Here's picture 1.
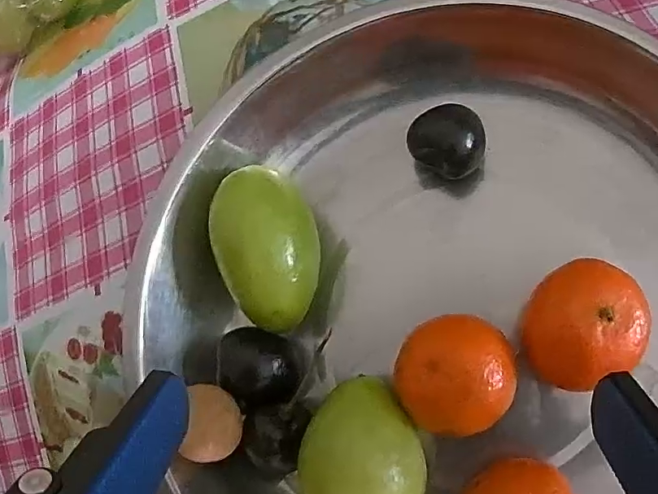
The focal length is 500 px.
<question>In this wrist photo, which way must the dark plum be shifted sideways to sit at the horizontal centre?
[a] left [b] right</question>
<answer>a</answer>
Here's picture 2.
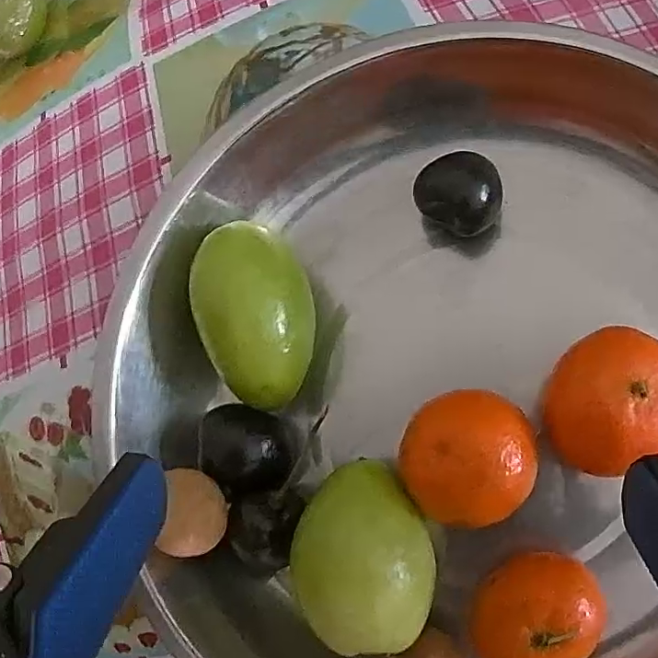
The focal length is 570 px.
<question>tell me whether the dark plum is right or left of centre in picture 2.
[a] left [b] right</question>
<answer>b</answer>
